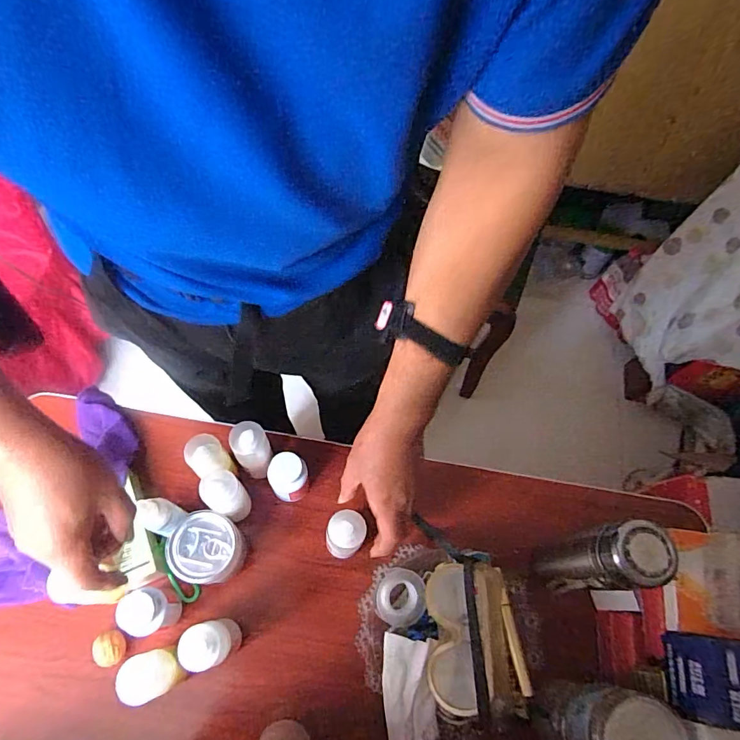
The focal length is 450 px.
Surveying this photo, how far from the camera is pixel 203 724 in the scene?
0.48 metres

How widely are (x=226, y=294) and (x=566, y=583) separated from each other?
0.47m

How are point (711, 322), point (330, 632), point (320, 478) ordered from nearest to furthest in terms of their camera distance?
1. point (330, 632)
2. point (320, 478)
3. point (711, 322)

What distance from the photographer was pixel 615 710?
39.8cm

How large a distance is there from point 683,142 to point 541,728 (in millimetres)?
1594

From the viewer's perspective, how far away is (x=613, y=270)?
5.461 ft

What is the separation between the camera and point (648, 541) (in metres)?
0.43

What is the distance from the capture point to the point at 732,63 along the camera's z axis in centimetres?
134.6

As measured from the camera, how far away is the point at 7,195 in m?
1.04

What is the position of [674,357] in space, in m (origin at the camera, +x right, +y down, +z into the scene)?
(0.857, -0.023, 1.343)

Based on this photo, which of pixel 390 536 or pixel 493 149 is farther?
pixel 390 536

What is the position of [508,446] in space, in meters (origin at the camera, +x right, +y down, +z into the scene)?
(0.550, 0.322, 1.825)

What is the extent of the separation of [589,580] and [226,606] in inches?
16.79

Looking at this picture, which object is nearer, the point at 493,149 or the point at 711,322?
the point at 493,149

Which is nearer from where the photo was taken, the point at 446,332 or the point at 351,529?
the point at 446,332

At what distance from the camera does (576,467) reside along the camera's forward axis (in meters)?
1.64

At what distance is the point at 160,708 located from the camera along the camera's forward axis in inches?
19.17

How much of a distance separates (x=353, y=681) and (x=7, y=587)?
44.0 cm

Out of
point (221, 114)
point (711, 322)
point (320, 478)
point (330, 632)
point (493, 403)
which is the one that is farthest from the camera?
point (493, 403)

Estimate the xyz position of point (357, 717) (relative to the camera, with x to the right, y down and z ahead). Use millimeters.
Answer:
(-15, 399, 477)

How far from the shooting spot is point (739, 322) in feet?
4.08

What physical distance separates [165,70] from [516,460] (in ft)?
5.84

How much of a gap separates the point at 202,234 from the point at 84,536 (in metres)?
0.25
